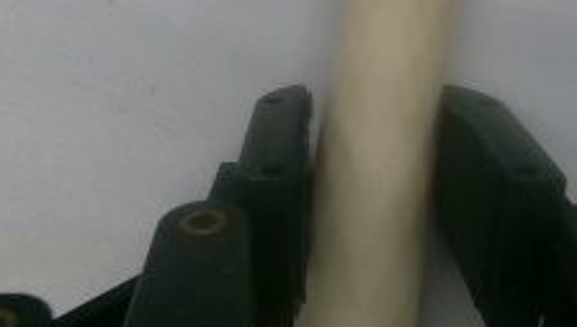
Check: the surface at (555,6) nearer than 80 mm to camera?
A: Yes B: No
B

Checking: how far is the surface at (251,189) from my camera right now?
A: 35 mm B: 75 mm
B

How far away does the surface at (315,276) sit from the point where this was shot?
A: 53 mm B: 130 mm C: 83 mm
C

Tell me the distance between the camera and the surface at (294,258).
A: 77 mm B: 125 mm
A

